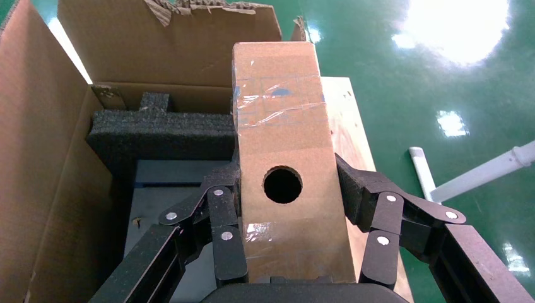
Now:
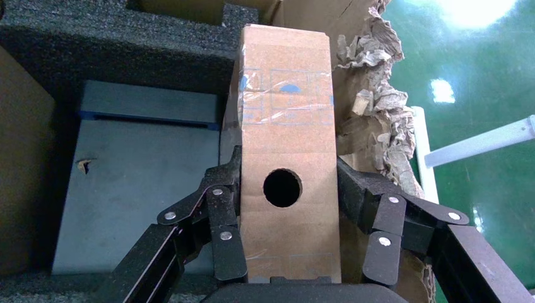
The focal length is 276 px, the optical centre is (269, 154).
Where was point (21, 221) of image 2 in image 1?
[93, 267]
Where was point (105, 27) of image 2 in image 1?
[154, 126]
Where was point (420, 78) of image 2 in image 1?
[415, 120]
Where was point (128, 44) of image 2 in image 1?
[169, 135]
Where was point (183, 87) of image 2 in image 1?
[206, 158]
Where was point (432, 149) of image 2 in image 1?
[437, 185]
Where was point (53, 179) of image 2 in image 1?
[111, 235]
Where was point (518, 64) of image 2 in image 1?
[507, 98]
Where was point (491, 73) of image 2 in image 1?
[482, 109]
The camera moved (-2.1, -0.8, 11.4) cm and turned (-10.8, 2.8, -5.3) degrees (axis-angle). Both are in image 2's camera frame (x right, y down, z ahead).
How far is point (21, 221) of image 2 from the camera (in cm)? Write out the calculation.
Match in image 1: (93, 267)
Lens distortion: small
Without the rotation = (93, 267) rotated by (10.8, -2.8, 5.3) degrees = (76, 196)
Disparity in x = 76 - 21 = 55 px
Pixels from centre = 76 - 269 = -193 px
Depth = (focal length × move right - pixels from centre × move ahead) / disparity = (276 × (-2.1) - (-193) × 11.4) / 55 = (-579.6 - (-2200.2)) / 55 = 1620.6 / 55 = 29.5 cm
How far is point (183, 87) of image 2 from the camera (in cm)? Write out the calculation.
Match in image 1: (206, 158)
Lens distortion: small
Without the rotation = (206, 158) rotated by (10.8, -2.8, 5.3) degrees = (193, 99)
Disparity in y = 99 - 87 = 12 px
Pixels from centre = 99 - 154 = -55 px
Depth = (focal length × move down - pixels from centre × move ahead) / disparity = (276 × (-0.8) - (-55) × 11.4) / 12 = (-220.8 - (-627)) / 12 = 406.2 / 12 = 33.9 cm
